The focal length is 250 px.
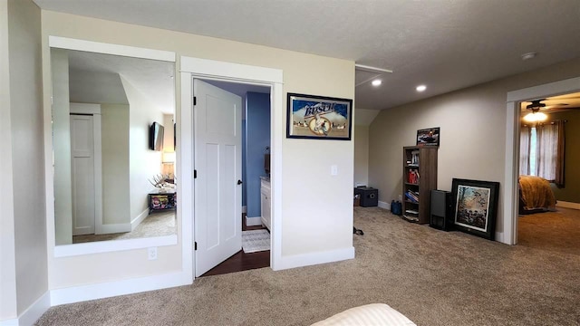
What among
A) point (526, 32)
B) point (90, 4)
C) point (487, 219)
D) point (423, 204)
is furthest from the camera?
point (423, 204)

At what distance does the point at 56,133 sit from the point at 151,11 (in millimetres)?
1255

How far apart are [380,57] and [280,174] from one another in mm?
1719

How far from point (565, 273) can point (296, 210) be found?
9.38ft

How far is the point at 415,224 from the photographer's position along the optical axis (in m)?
4.45

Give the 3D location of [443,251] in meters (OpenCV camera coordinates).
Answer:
(1.97, 1.14, 3.17)

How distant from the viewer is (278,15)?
1.94m

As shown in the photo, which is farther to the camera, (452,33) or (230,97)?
(230,97)

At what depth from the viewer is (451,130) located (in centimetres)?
430

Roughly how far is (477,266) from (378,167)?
3.53 metres

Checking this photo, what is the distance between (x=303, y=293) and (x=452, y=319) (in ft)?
3.77

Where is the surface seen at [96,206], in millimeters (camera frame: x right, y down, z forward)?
(-1752, 390, 2234)

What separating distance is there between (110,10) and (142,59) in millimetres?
392

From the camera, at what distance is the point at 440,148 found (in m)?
4.50

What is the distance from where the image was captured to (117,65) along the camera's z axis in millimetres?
2178

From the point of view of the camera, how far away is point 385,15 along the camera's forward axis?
192 cm

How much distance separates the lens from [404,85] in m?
3.87

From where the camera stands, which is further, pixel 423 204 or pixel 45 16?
pixel 423 204

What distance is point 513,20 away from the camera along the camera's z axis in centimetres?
196

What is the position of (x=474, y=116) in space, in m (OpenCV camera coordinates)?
(2.92, -0.74, 3.91)

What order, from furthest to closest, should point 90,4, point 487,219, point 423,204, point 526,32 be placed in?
point 423,204, point 487,219, point 526,32, point 90,4

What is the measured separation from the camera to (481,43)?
7.79 feet

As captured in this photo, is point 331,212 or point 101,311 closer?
point 101,311
